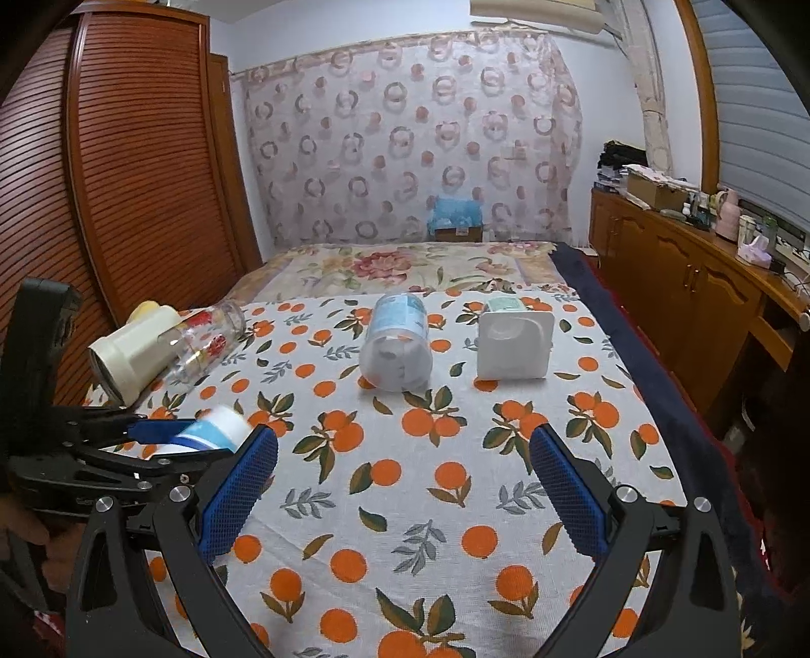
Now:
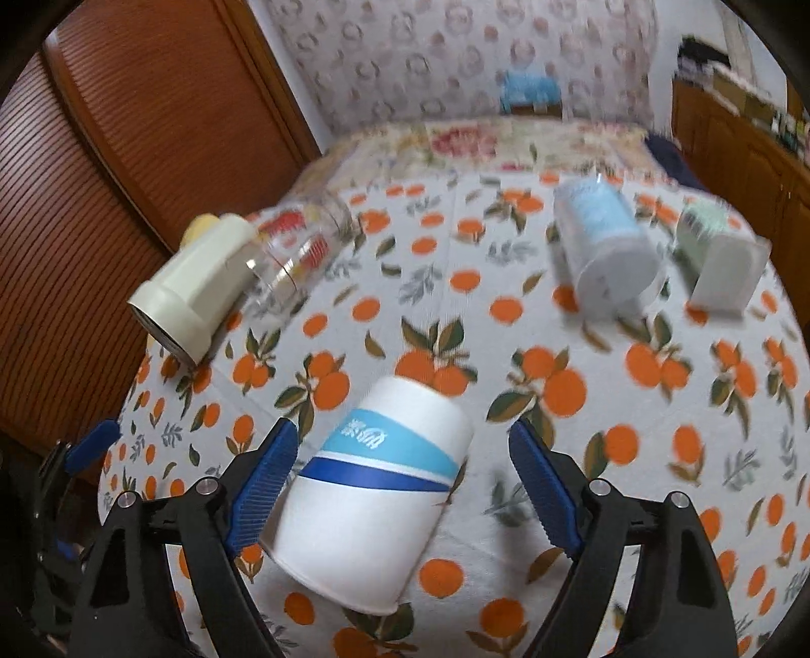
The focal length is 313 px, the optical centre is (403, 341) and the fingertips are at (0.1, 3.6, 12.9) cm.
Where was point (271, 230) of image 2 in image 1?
[189, 322]
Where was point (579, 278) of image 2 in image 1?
[369, 365]
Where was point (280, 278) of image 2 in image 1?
[191, 359]
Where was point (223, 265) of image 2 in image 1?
[156, 339]
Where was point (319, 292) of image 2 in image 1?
[215, 372]
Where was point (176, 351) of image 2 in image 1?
[113, 397]
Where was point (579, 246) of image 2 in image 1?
[365, 341]
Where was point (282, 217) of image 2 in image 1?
[198, 314]
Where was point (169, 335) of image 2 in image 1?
[110, 381]
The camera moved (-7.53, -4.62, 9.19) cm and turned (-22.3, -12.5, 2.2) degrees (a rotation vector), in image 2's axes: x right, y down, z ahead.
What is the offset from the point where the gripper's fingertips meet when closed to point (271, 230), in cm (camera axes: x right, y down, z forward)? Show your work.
Same point in image 1: (189, 322)
Lens distortion: too large to triangulate
Estimated depth ≈ 21.9 cm
Right of the camera ≈ -10.4 cm
Down from the camera ≈ -8.8 cm
Offset = (right, down, depth) - fingertips = (-10.4, -8.8, 21.9) - (0.1, 3.6, 12.9) = (-10.5, -12.4, 9.0) cm
Would closing now pinch that exact spot? no
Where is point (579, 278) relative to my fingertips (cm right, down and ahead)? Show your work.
Same point in image 1: (369, 365)
Lens distortion: too large to triangulate
Estimated depth ≈ 14.5 cm
Right of the camera ≈ 9.4 cm
Down from the camera ≈ -3.4 cm
Offset = (right, down, depth) - fingertips = (9.4, -3.4, 14.5) - (0.1, 3.6, 12.9) = (9.3, -7.0, 1.6) cm
Would closing now pinch that exact spot? no
